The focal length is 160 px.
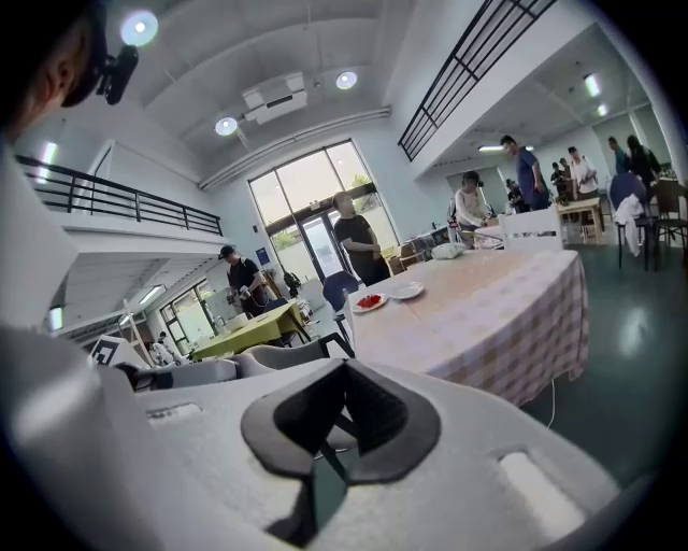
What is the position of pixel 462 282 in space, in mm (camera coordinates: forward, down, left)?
(448, 23, -368)

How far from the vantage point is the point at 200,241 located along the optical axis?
2.859 m

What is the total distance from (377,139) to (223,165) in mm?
4714

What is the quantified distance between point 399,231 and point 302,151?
3.829 metres

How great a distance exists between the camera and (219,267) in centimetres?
392.8

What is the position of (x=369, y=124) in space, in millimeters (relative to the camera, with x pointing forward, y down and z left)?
(4125, -4916, -740)

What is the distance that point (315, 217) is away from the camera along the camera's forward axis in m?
4.413

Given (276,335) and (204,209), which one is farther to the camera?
(204,209)

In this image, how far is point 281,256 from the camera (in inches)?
167.16

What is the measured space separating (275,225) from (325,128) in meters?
3.209

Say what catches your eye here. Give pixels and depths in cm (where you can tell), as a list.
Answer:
- person (352, 250)
- empty white plate (405, 290): 59.0 cm

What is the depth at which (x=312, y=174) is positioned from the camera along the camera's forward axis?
171.02 inches

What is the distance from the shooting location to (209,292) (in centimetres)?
399.6

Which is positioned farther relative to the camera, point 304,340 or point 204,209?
point 204,209

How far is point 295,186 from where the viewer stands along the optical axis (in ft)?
14.056

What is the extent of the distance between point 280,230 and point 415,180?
4.271 metres

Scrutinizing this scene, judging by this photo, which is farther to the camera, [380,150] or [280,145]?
[380,150]

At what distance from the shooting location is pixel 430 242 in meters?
3.389
